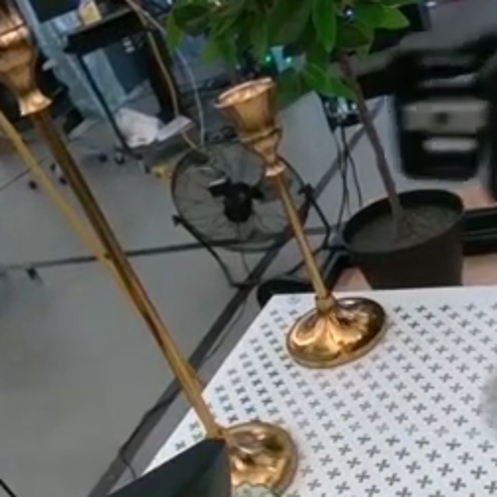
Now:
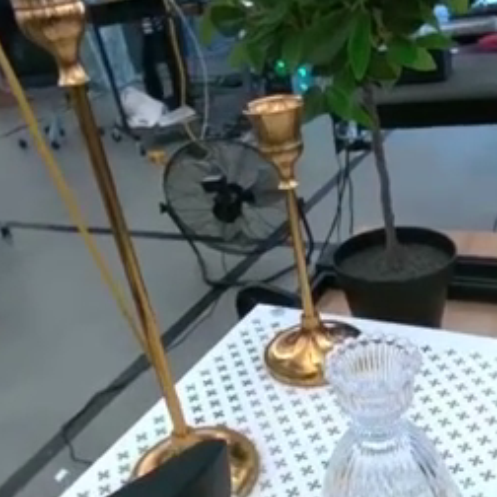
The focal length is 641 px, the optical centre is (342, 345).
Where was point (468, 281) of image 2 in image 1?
[482, 233]
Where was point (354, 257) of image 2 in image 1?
[362, 231]
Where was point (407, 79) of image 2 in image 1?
[384, 43]
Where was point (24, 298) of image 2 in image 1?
[61, 334]
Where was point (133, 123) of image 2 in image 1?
[132, 143]
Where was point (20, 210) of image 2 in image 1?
[42, 249]
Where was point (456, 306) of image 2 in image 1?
[475, 261]
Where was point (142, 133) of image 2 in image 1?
[143, 151]
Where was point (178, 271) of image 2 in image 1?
[202, 279]
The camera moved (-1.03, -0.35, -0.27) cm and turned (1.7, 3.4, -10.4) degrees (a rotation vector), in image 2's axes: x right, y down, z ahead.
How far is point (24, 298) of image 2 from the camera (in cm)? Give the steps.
Match in image 1: (61, 334)
Lens distortion: small
With the camera's turn undone = (61, 334) rotated by (-1.7, -3.4, 10.4) degrees = (20, 297)
Parallax in x = 20 - 24 = -4 px, too small to triangulate
Depth: about 276.0 cm
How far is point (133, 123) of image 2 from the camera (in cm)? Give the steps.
Match in image 1: (132, 143)
Lens distortion: small
With the camera's turn undone = (132, 143) rotated by (-1.7, -3.4, 10.4) degrees = (131, 122)
Parallax in x = 131 - 133 = -2 px, too small to triangulate
Depth: about 441.5 cm
